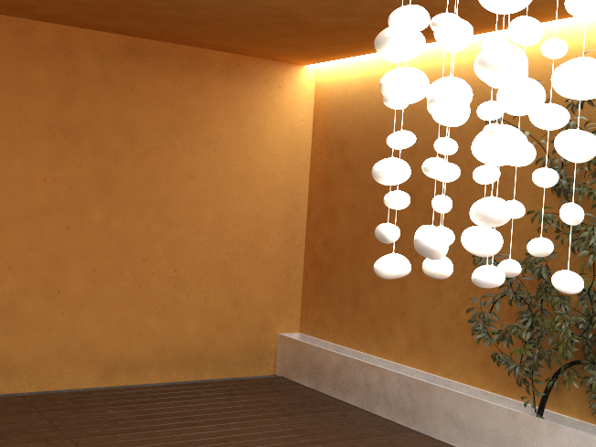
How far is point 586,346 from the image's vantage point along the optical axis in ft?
16.8

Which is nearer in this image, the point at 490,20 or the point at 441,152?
the point at 441,152

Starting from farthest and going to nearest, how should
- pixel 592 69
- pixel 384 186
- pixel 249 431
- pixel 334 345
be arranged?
1. pixel 334 345
2. pixel 384 186
3. pixel 249 431
4. pixel 592 69

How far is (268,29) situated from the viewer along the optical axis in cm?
624

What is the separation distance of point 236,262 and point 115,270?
1.20 metres

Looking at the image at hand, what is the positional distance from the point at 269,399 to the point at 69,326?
1.78 meters

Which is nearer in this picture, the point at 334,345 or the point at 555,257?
the point at 555,257

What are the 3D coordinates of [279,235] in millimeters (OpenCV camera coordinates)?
(-183, 113, 7782)

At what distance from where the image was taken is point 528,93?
2.62 metres

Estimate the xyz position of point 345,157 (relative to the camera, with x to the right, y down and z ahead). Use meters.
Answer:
(0.43, -0.61, 7.49)

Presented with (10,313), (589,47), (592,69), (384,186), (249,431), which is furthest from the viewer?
(384,186)

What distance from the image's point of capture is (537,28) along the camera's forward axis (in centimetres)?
263

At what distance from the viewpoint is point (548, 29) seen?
18.7 feet

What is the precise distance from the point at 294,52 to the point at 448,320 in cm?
267

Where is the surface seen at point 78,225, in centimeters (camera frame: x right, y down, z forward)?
(-183, 2, 664)

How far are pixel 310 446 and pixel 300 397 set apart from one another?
1.37 m

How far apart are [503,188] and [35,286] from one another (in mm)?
3722

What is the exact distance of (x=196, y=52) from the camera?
7154 mm

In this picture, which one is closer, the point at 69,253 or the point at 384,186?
the point at 69,253

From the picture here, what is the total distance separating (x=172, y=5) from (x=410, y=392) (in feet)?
11.1

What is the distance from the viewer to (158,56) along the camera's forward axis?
695 centimetres

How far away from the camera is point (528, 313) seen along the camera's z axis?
5.29 metres

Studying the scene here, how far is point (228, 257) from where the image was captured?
7.48m
